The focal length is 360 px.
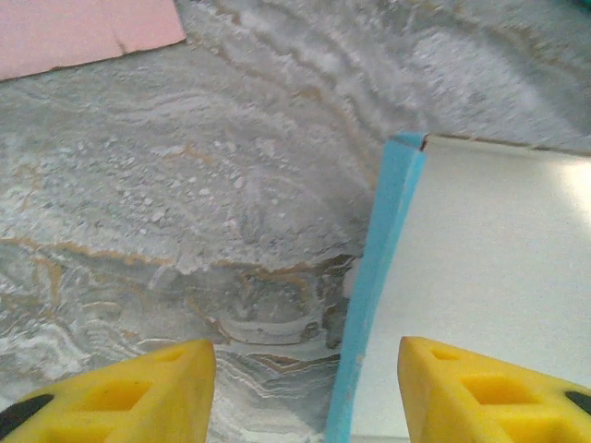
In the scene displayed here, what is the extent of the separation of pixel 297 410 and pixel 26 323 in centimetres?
12.0

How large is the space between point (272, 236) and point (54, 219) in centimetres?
9.4

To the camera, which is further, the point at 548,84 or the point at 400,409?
the point at 548,84

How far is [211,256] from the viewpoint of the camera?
16.0cm

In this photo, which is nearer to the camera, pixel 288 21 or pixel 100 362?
pixel 100 362

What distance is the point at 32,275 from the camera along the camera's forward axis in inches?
5.93

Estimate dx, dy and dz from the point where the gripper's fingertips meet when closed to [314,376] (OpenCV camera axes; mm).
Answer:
(5, 33, 67)

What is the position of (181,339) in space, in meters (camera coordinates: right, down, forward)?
(-0.051, 0.050, 0.155)

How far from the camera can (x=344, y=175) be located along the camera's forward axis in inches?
6.71

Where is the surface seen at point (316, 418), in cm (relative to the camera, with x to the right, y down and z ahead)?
(0.7, 8.6, 15.8)

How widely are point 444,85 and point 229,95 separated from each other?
0.107 m

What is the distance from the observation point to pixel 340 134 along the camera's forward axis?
172 mm

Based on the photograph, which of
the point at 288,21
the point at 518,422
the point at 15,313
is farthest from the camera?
the point at 288,21

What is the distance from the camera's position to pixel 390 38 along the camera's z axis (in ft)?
0.591

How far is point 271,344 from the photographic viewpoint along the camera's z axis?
0.522ft

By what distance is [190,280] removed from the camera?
0.158 m

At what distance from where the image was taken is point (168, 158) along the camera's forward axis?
162 mm

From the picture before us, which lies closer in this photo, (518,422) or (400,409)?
(518,422)

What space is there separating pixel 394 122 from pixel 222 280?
11.1 cm

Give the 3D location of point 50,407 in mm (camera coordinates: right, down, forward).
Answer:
(-42, 31, 60)

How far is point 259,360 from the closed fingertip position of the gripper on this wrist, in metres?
0.072

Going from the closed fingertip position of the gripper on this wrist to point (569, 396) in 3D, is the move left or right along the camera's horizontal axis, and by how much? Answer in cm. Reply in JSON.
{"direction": "right", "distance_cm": 4.5}

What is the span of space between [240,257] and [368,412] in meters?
0.088

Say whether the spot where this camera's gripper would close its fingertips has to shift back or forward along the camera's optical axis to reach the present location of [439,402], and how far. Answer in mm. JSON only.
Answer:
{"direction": "back", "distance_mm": 26}

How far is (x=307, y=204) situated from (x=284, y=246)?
22mm

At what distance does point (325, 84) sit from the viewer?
0.571 feet

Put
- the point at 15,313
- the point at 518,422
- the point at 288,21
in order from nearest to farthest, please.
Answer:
1. the point at 518,422
2. the point at 15,313
3. the point at 288,21
